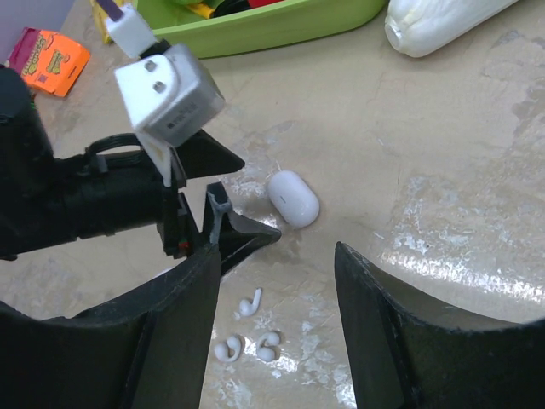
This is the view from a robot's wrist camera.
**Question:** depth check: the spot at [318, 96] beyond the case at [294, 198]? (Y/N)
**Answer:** Y.

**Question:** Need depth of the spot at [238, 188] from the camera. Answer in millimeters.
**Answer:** 397 millimeters.

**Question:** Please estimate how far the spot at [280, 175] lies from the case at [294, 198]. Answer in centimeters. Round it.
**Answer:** 3 centimeters.

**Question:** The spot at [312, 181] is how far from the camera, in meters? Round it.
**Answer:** 0.36 meters.

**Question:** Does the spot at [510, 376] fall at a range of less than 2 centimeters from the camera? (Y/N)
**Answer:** N.

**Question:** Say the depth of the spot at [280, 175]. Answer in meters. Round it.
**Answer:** 0.35 meters.

